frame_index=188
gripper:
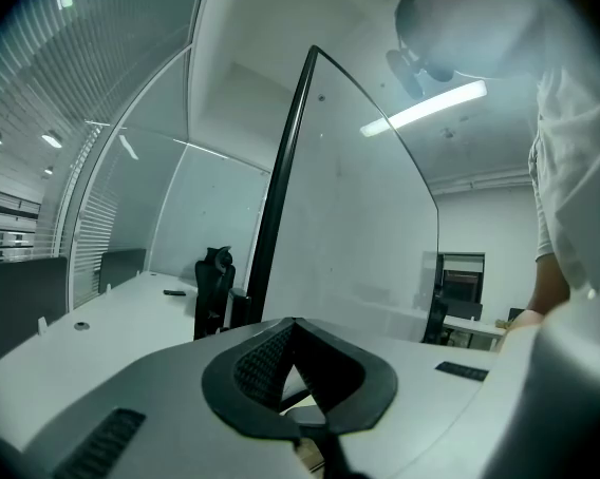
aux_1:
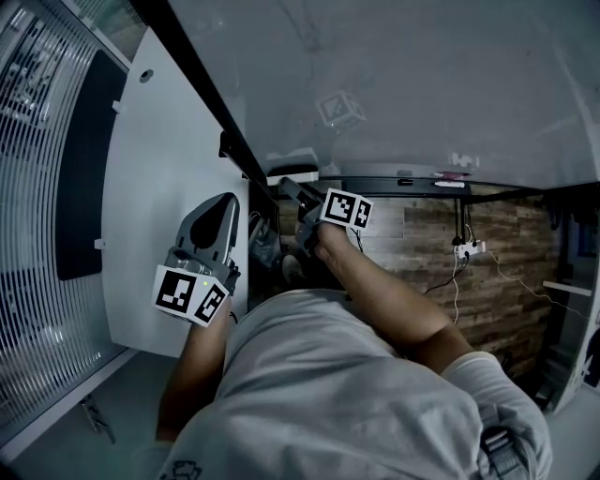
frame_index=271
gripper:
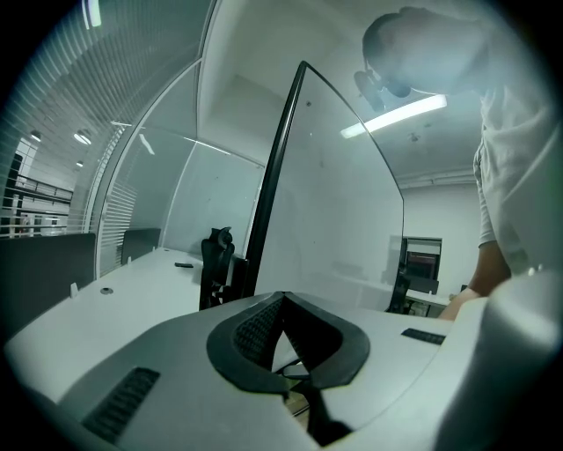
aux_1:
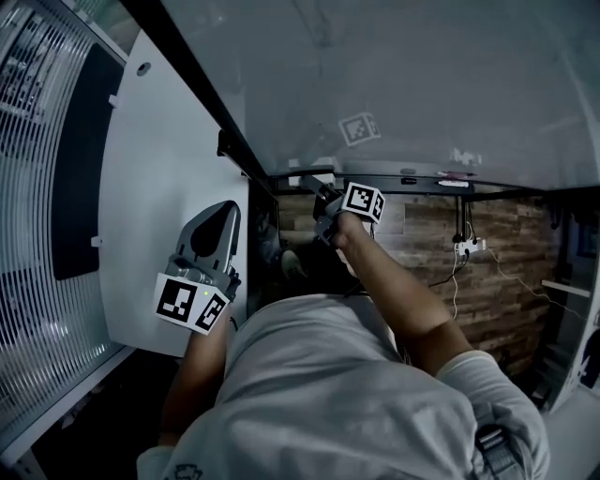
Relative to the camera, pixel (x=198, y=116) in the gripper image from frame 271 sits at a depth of 117.6cm.
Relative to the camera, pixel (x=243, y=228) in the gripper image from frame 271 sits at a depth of 202.7cm.
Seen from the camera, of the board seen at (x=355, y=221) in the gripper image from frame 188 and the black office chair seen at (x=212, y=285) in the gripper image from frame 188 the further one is the black office chair.
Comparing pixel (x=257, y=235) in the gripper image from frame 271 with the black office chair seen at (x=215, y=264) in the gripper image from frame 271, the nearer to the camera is pixel (x=257, y=235) in the gripper image from frame 271.
